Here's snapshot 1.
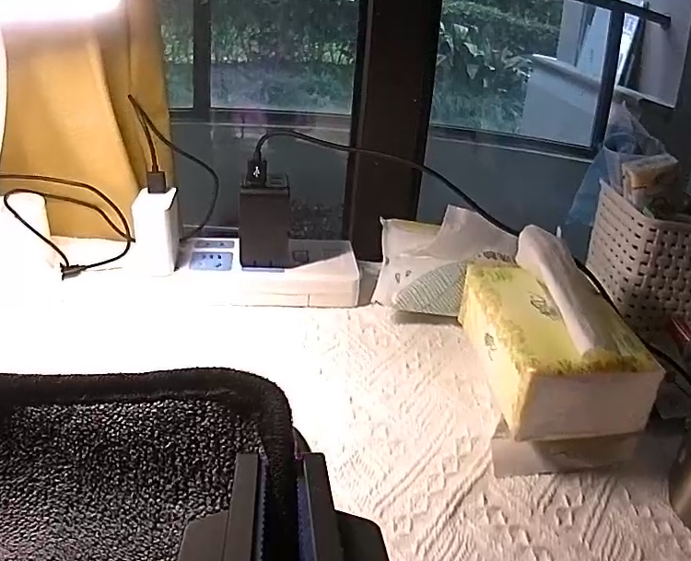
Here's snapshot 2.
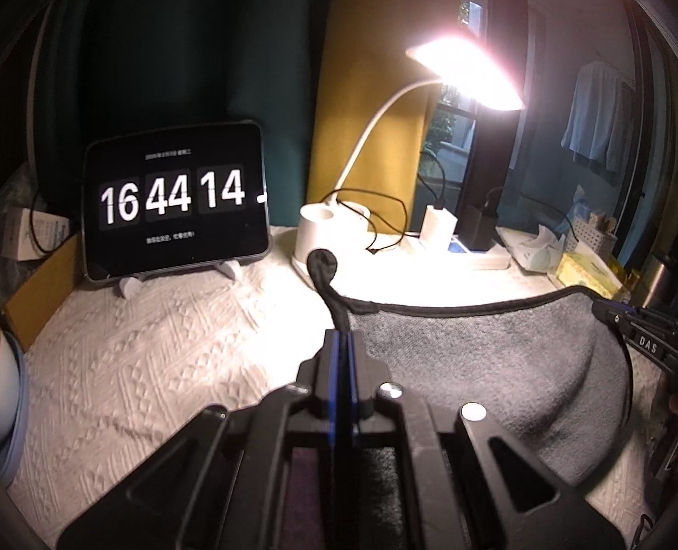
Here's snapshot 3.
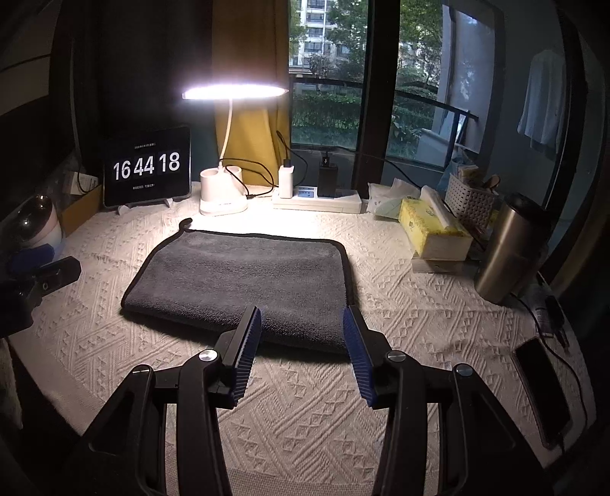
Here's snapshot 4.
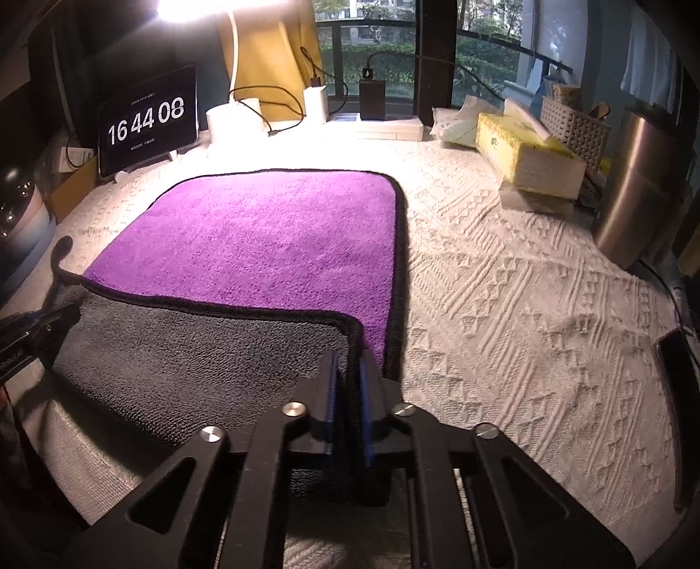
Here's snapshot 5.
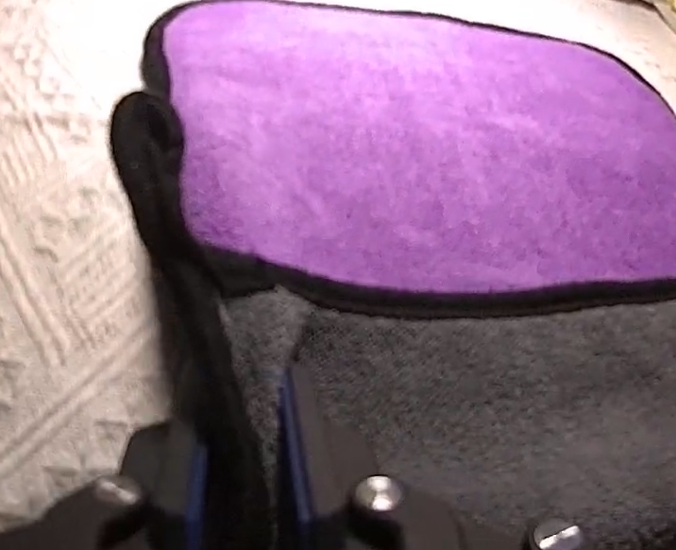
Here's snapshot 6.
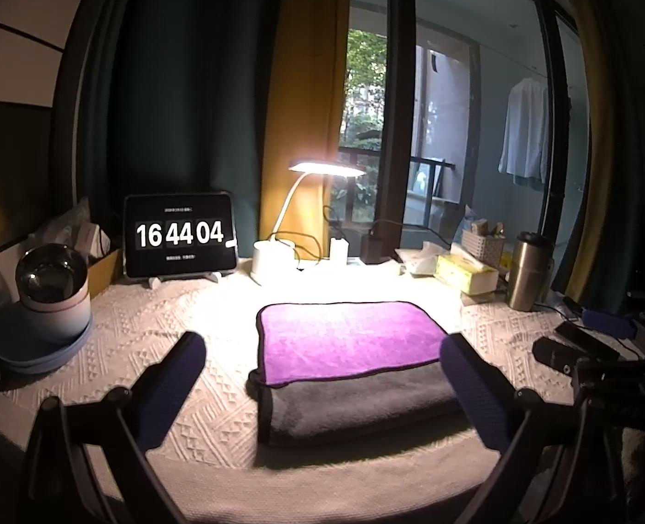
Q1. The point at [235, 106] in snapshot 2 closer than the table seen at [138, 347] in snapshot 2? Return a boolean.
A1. false

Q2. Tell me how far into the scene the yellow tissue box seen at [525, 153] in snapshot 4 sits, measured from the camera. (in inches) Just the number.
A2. 7.4

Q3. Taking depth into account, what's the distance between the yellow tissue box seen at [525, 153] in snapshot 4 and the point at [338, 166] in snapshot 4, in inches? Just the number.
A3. 8.1

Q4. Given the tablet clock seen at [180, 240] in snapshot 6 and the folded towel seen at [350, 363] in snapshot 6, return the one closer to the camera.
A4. folded towel

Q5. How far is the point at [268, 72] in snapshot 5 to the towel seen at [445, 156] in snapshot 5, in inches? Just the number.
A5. 3.3

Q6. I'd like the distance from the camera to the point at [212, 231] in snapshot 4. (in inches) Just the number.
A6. 8.5

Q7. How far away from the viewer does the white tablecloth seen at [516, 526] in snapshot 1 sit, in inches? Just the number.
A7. 10.8

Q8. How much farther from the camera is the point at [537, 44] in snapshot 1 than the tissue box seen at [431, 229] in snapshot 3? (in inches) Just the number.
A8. 86.1

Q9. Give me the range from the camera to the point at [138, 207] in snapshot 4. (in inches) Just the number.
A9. 10.8

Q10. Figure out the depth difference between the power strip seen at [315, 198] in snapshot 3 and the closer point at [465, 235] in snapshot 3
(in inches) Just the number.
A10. 7.1

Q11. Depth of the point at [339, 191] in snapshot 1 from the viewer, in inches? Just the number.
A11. 24.6

